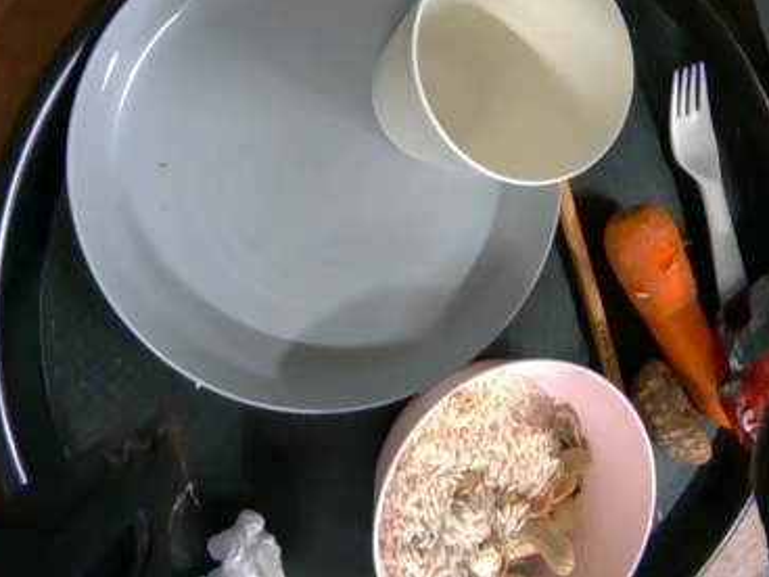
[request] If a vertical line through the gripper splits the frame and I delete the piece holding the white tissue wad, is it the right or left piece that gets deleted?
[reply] Left
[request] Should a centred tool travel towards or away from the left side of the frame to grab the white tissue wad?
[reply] Towards
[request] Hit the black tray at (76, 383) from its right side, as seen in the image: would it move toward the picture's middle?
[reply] No
